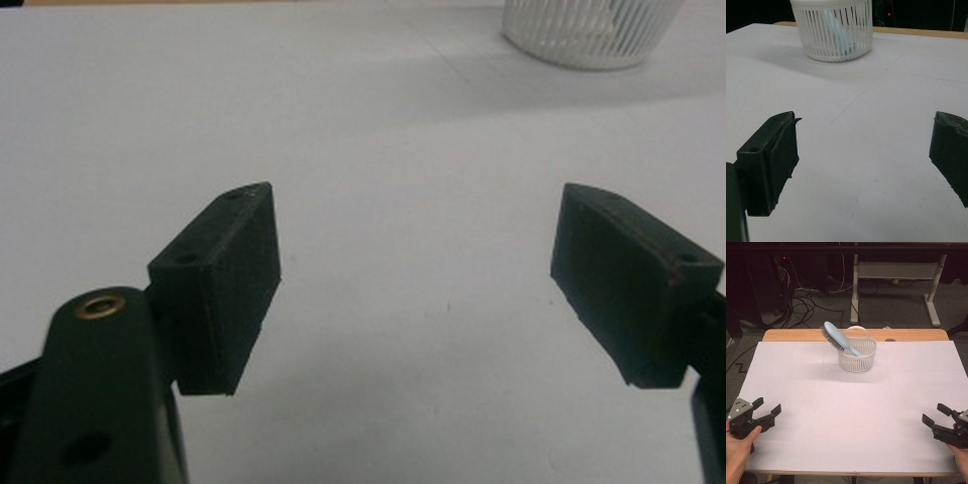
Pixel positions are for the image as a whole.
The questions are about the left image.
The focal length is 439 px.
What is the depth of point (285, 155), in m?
0.218
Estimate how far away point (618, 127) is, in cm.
27.6
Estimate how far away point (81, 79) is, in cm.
24.4
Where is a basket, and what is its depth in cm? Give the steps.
Position in the image: (591, 30)
Opposite edges: (505, 34), (662, 34)
Apparent size = 662 - 505 = 157 px
Real size ~ 11.5 cm
Depth = focal length * real size / apparent size = 439 * 11.5 / 157 = 32.2 cm
